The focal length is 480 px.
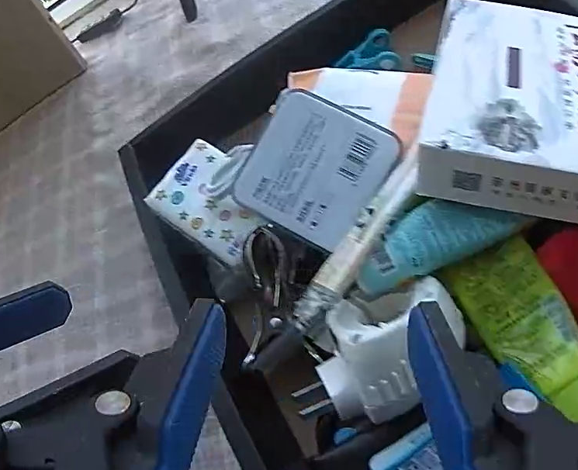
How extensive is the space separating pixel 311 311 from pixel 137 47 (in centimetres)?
39.5

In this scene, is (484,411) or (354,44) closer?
(484,411)

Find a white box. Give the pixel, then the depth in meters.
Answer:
(547, 113), 0.181 meters

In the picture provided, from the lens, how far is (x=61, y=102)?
1.597ft

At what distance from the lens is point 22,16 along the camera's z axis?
0.425m

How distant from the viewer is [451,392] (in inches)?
3.26

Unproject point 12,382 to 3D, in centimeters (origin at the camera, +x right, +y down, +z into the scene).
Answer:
(-24.4, 13.5, 35.8)

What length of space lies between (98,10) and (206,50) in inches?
9.74

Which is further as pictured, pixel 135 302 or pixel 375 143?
pixel 135 302

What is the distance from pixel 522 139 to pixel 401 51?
0.186m

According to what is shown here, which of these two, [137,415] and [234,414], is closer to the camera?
[137,415]

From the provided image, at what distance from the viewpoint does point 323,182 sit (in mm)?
232

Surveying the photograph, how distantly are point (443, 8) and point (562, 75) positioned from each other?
0.179 metres

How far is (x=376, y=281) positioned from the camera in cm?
20.8

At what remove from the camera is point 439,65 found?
20.9 centimetres

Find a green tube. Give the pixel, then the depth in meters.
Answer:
[524,315], 0.196 meters

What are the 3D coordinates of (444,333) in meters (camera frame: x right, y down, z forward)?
(0.034, 0.023, 0.101)

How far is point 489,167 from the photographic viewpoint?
0.595ft

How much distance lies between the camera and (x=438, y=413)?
86 mm

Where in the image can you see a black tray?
(162,240)

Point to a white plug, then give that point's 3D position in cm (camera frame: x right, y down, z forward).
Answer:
(376, 361), at (3.5, 5.2, 18.8)

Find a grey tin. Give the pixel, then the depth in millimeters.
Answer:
(314, 167), 233 millimeters
